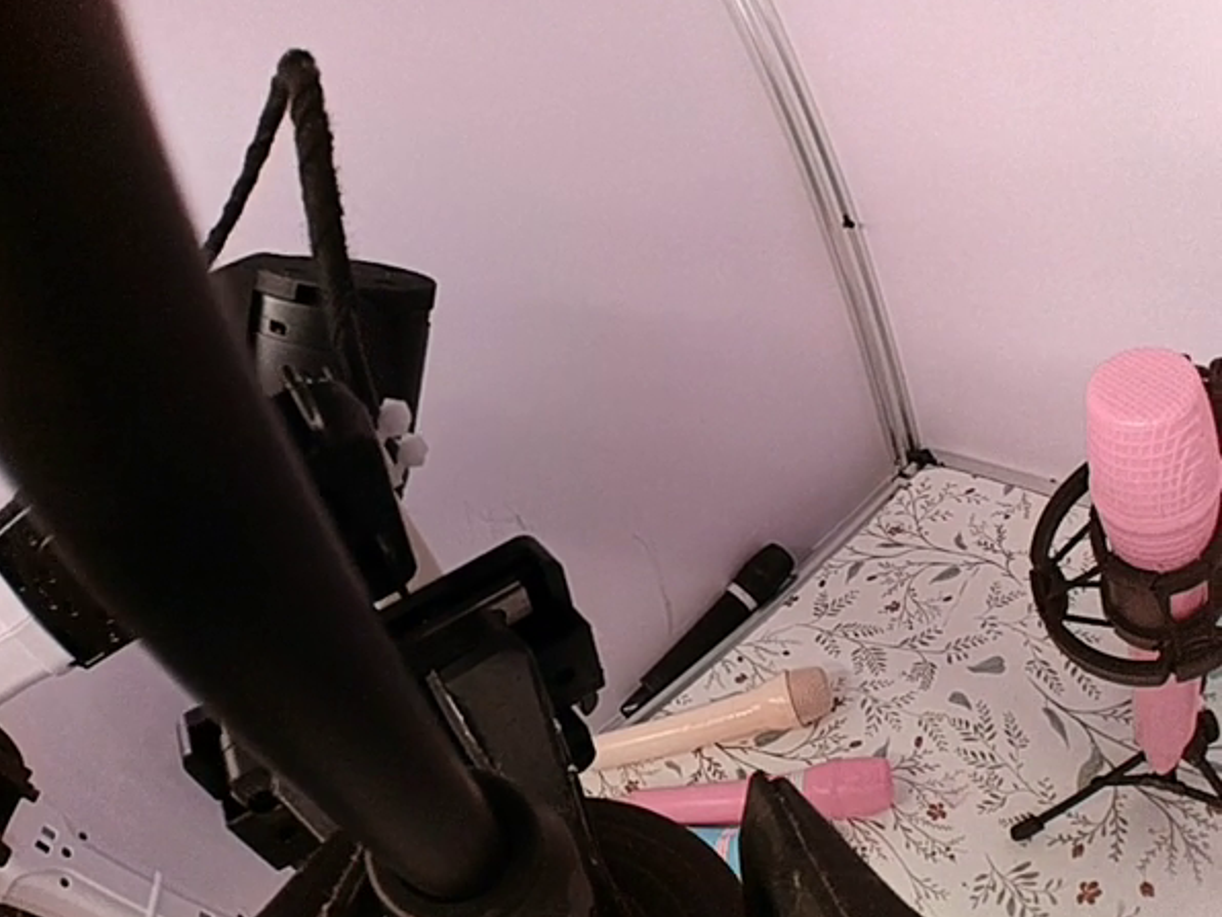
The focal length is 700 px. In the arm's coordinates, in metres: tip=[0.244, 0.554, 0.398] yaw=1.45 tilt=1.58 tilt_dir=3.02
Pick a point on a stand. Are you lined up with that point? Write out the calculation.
Stand: pixel (1110, 776)
Going straight down, the gripper lands: below the image
Offset right in the image ≈ 0.193 m
Offset up in the image ≈ 0.133 m
Image right, in the arm's axes = (cos(yaw), sin(yaw)) = (cos(1.45), sin(1.45)) = (0.121, 0.993)
Image up, in the arm's axes = (-sin(yaw), cos(yaw)) = (-0.993, 0.121)
Move = offset right × image right + offset up × image up = 0.193 × (0.121, 0.993) + 0.133 × (-0.993, 0.121) = (-0.109, 0.208) m
Target = tip + move = (0.244, 0.554) + (-0.109, 0.208) = (0.135, 0.762) m
Length of the move = √((-0.109)² + 0.208²) = 0.235 m
Lined up (within 0.02 m)? 0.235 ≥ 0.02, so no
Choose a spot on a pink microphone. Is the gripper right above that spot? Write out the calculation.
Pink microphone: pixel (1151, 431)
Going straight down, the gripper lands: below the image
Offset right in the image ≈ 0.149 m
Offset up in the image ≈ 0.064 m
Image right, in the arm's axes = (cos(yaw), sin(yaw)) = (cos(1.45), sin(1.45)) = (0.121, 0.993)
Image up, in the arm's axes = (-sin(yaw), cos(yaw)) = (-0.993, 0.121)
Move = offset right × image right + offset up × image up = 0.149 × (0.121, 0.993) + 0.064 × (-0.993, 0.121) = (-0.046, 0.156) m
Target = tip + move = (0.244, 0.554) + (-0.046, 0.156) = (0.198, 0.710) m
Length of the move = √((-0.046)² + 0.156²) = 0.163 m
Lined up (within 0.02 m)? 0.163 ≥ 0.02, so no
